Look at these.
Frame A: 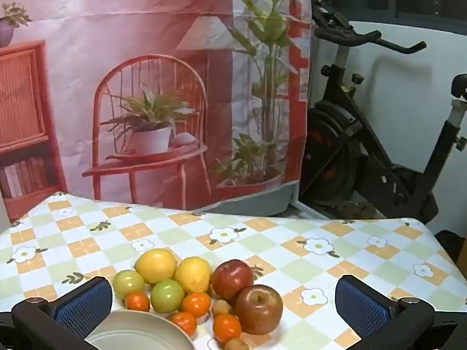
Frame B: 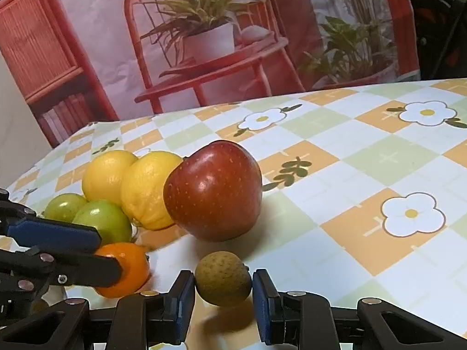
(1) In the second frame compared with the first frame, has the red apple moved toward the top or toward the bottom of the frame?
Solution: toward the top
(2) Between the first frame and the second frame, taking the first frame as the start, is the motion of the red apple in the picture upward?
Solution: yes
